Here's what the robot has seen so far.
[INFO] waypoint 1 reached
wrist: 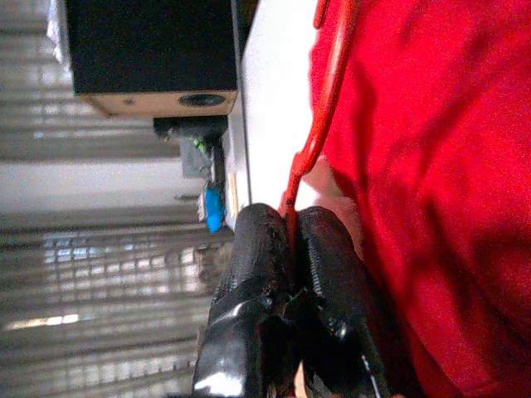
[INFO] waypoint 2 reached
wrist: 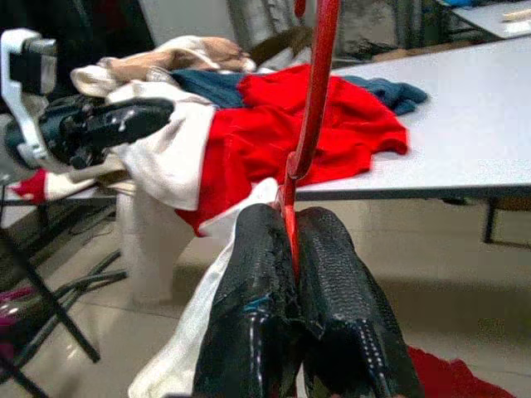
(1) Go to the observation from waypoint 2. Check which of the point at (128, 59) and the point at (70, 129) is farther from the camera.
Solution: the point at (128, 59)
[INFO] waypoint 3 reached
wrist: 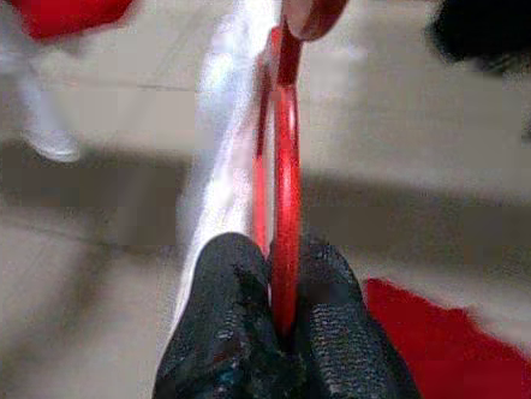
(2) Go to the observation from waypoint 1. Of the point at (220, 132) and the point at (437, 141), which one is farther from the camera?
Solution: I think the point at (220, 132).
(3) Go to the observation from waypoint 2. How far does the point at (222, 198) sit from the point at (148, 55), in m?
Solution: It's about 0.313 meters.
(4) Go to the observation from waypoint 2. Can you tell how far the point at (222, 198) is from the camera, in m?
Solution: About 0.454 meters from the camera.
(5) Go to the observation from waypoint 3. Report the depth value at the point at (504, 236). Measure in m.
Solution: Its depth is about 0.952 meters.
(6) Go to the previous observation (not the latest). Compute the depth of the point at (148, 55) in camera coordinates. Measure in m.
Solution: Somewhere near 0.578 meters.
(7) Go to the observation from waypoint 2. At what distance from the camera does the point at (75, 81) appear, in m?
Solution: 0.583 meters from the camera.
